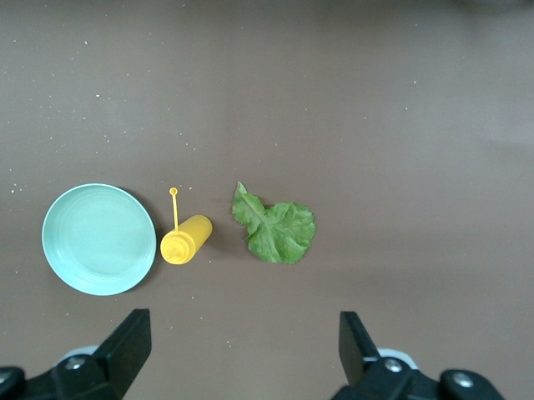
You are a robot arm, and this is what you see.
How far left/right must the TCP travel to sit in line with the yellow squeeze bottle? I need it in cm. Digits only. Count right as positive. -10.4
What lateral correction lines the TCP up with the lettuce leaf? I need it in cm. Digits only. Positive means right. +3.5
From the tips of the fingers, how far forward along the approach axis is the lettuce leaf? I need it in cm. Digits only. 40.3
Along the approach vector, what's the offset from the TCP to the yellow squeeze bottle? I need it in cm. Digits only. 26.3
